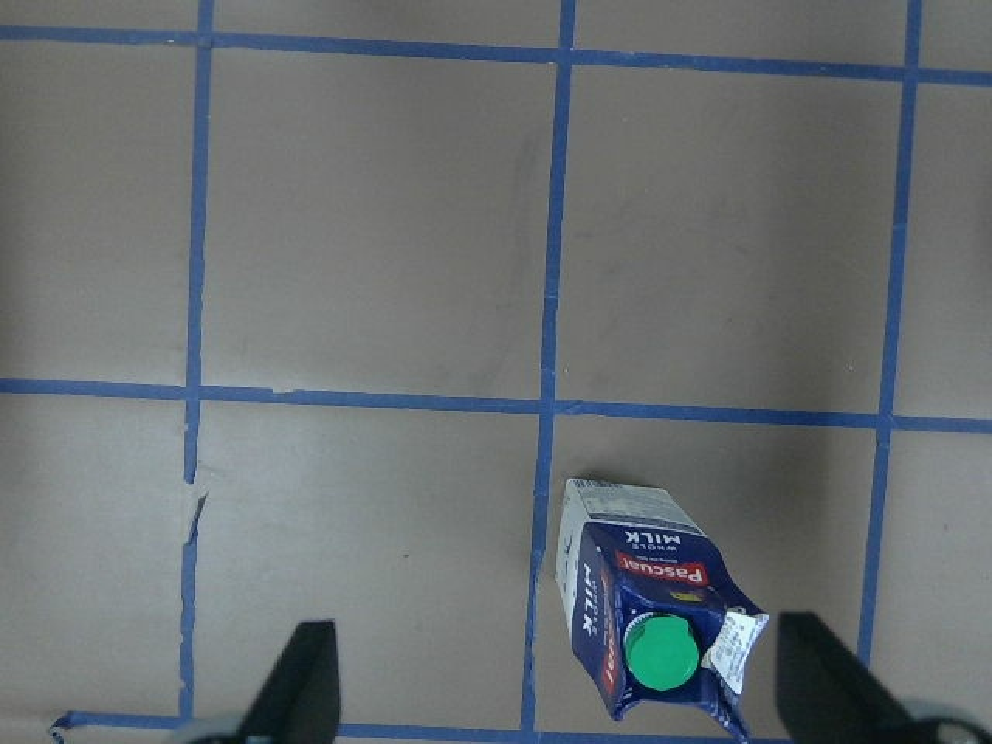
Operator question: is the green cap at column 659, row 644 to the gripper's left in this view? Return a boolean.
false

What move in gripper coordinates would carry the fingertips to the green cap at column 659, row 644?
right by 0.058 meters / down by 0.075 meters / forward by 0.149 meters

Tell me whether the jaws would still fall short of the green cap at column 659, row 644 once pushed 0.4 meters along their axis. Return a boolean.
false

